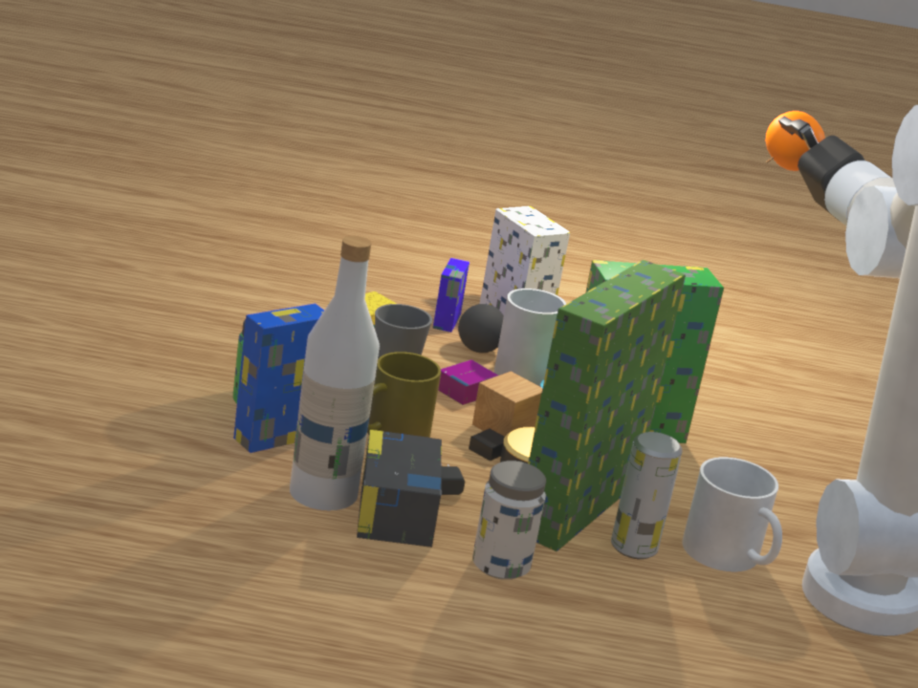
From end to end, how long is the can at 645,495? about 0.14 m
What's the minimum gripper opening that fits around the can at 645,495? about 0.05 m
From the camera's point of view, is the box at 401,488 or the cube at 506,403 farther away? the cube
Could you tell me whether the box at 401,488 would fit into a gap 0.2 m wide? yes
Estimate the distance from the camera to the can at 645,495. about 1.65 m
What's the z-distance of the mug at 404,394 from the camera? about 1.79 m
